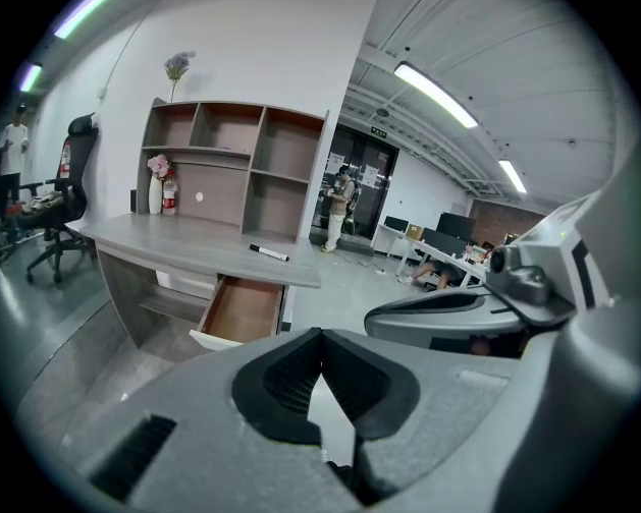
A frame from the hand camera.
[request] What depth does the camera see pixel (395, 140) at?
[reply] 2795mm
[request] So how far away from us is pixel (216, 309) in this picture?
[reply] 391mm
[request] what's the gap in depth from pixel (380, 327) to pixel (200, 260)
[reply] 255mm
